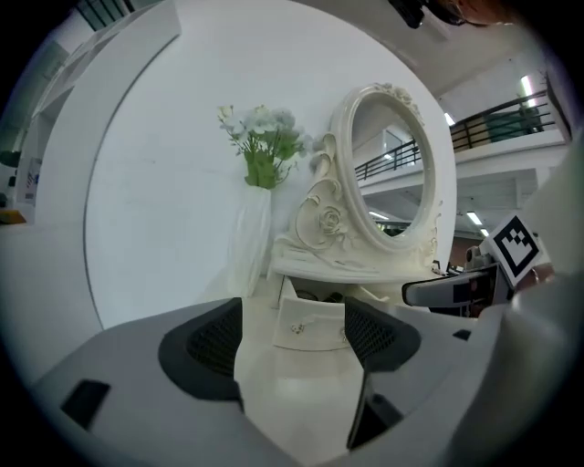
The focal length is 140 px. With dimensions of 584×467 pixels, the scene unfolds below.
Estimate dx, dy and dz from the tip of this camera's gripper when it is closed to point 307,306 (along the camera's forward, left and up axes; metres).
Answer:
(0.037, -0.008, -0.032)

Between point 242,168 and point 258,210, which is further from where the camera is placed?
point 242,168

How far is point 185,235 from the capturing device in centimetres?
32.1

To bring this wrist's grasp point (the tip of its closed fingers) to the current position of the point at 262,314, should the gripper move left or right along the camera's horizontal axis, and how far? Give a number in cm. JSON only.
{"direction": "left", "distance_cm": 6.0}

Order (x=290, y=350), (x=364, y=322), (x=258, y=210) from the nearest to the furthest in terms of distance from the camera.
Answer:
(x=364, y=322) < (x=290, y=350) < (x=258, y=210)

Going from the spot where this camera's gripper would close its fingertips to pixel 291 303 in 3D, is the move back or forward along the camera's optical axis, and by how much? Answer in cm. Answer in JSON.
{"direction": "forward", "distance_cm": 3.7}

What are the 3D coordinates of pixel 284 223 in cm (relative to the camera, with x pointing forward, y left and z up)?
(35.9, 2.4, 2.2)

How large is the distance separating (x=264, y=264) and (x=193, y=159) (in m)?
0.36

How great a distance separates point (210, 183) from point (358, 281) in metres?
0.41

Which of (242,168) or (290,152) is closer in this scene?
(290,152)

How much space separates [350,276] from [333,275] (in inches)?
1.45

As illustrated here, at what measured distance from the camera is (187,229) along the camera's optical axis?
32.1 centimetres

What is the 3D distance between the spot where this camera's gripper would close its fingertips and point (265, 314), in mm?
143

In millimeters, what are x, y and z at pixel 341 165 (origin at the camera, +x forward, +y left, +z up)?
(321, -124, 170)

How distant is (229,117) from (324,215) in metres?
0.27

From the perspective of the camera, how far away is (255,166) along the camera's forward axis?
20.8 centimetres

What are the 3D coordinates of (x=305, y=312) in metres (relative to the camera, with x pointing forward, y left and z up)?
(0.146, -0.014, -0.093)

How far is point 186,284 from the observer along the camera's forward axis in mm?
326

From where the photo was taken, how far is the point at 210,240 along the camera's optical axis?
1.089 feet

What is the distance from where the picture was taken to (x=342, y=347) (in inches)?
6.16

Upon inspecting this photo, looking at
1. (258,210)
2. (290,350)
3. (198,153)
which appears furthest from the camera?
(198,153)

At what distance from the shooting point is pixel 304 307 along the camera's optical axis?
5.76 inches

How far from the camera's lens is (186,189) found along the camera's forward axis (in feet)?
1.03

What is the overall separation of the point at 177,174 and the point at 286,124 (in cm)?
34.2

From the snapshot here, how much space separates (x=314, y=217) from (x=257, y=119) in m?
0.24

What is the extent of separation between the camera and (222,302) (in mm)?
72

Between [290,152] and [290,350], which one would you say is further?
[290,152]
